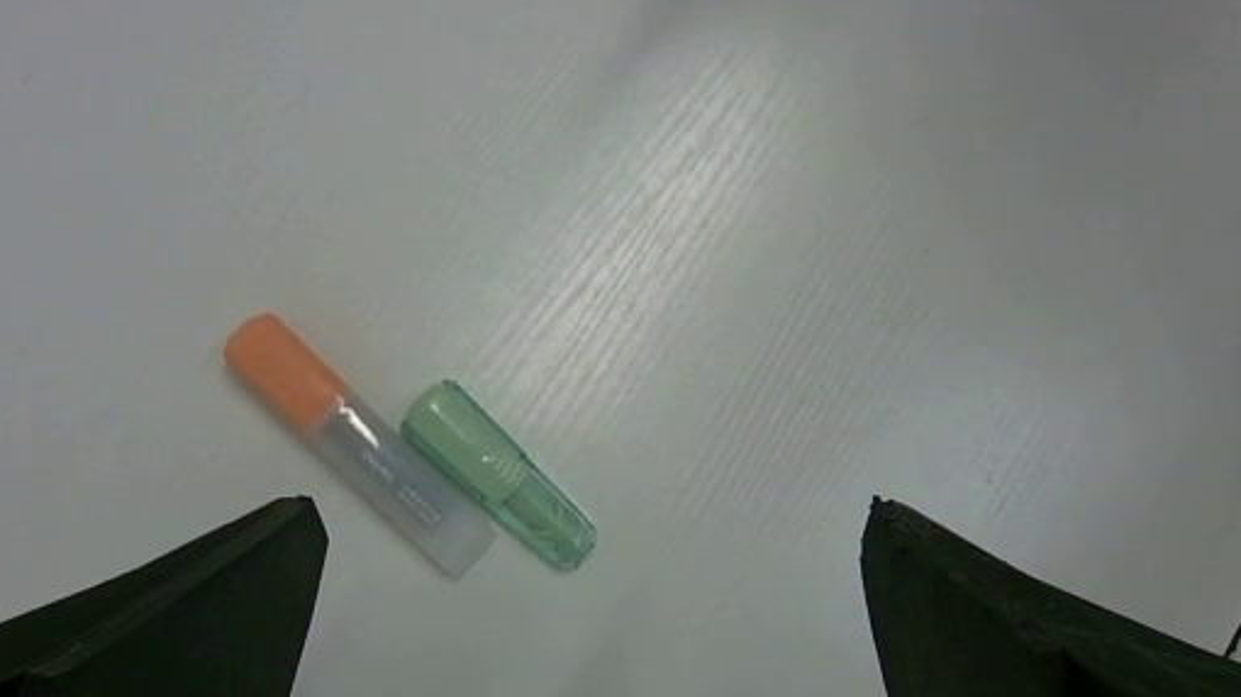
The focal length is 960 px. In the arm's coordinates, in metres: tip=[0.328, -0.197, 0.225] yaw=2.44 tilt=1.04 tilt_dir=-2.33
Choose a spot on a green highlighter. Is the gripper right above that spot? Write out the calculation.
Green highlighter: at (447, 422)
Spot straight below the gripper: (549, 551)
Gap right in the picture ≈ -0.038 m
Gap up in the picture ≈ 0.046 m
Picture right, in the arm's axes = (cos(yaw), sin(yaw)) = (cos(2.44), sin(2.44)) = (-0.764, 0.645)
Picture up, in the arm's axes = (-sin(yaw), cos(yaw)) = (-0.645, -0.764)
Move = gap right × picture right + gap up × picture up = -0.038 × (-0.764, 0.645) + 0.046 × (-0.645, -0.764) = (-0.001, -0.060) m
Target = tip + move = (0.328, -0.197) + (-0.001, -0.060) = (0.327, -0.257) m
Distance to move = √((-0.001)² + (-0.060)²) = 0.060 m
Lined up (within 0.02 m)? 0.060 ≥ 0.02, so no
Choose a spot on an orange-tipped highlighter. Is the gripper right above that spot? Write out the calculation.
Orange-tipped highlighter: at (279, 366)
Spot straight below the gripper: (549, 551)
Gap right in the picture ≈ -0.097 m
Gap up in the picture ≈ 0.064 m
Picture right, in the arm's axes = (cos(yaw), sin(yaw)) = (cos(2.44), sin(2.44)) = (-0.764, 0.645)
Picture up, in the arm's axes = (-sin(yaw), cos(yaw)) = (-0.645, -0.764)
Move = gap right × picture right + gap up × picture up = -0.097 × (-0.764, 0.645) + 0.064 × (-0.645, -0.764) = (0.033, -0.111) m
Target = tip + move = (0.328, -0.197) + (0.033, -0.111) = (0.361, -0.308) m
Distance to move = √(0.033² + (-0.111)²) = 0.116 m
Lined up (within 0.02 m)? 0.116 ≥ 0.02, so no
